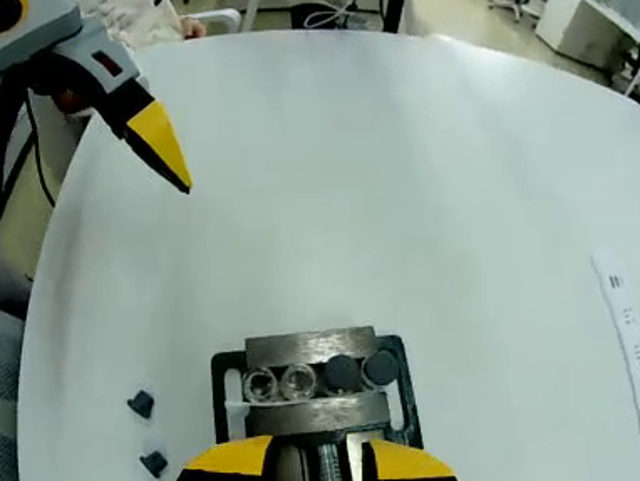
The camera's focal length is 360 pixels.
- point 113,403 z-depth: 20.8 centimeters
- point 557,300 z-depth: 28.3 centimeters
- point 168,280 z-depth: 26.6 centimeters
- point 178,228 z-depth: 29.4 centimeters
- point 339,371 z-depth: 17.7 centimeters
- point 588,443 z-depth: 20.8 centimeters
